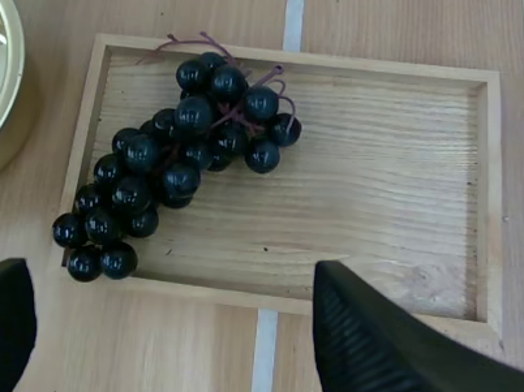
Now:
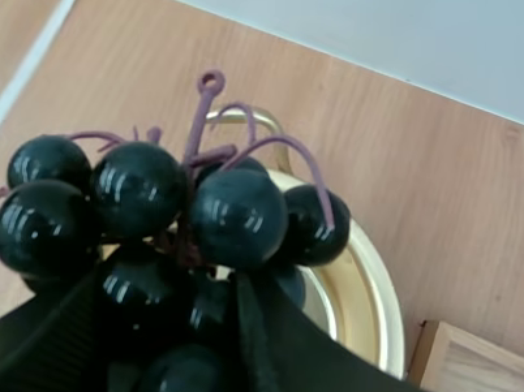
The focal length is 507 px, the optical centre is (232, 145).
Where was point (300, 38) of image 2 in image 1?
out of view
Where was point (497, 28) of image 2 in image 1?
out of view
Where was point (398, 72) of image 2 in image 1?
out of view
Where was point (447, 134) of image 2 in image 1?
out of view
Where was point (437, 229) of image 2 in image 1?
out of view
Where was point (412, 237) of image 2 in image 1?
out of view
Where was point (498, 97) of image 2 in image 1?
out of view
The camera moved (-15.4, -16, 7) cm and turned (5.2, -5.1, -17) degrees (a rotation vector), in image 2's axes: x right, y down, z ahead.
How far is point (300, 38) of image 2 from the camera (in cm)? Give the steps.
Match in image 1: out of view, so can't triangulate
Depth by eye ≈ 36.7 cm
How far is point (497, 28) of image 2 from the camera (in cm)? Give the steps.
Match in image 1: out of view, so can't triangulate
Depth by eye ≈ 27.3 cm
